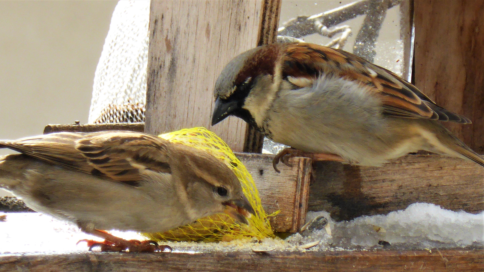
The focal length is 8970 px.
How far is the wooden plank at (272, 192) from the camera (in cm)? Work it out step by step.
Edges: (273, 155), (274, 230)
Real span ≈ 3.3 cm
Apparent span = √((274 − 273)² + (230 − 155)²) = 75 px
Depth = focal length × real span / apparent span = 8970 × 3.3 / 75 = 394.7 cm
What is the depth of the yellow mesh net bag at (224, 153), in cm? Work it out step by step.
Edges: (142, 233), (274, 233)
Real span ≈ 5.8 cm
Apparent span = 274 − 142 = 132 px
Depth = focal length × real span / apparent span = 8970 × 5.8 / 132 = 394.1 cm
